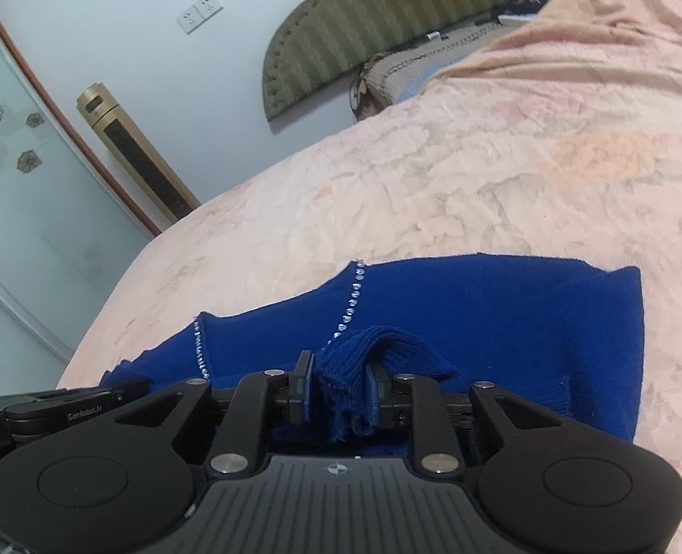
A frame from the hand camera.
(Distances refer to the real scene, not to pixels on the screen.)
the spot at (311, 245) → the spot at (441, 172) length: 14.3 centimetres.
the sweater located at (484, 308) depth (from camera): 18.5 centimetres.
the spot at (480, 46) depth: 71.3 centimetres.
